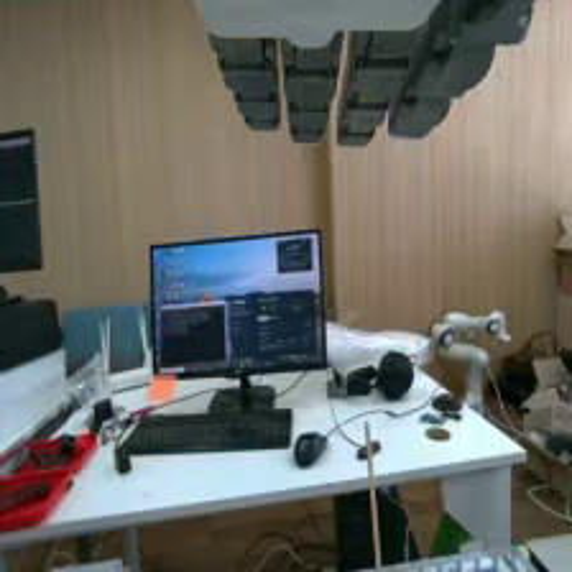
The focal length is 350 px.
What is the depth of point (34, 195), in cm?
104.8
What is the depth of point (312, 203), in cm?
273.2
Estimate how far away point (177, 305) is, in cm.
107.6
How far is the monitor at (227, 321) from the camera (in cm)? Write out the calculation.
Real size: about 52.5 cm
Edge pixels: (151, 326), (322, 315)
Size in the image = sqrt((322 - 151)^2 + (326 - 315)^2) = 171 px
Distance from the camera = focal length * real size / size in the image = 350 * 52.5 / 171 = 107.5 cm
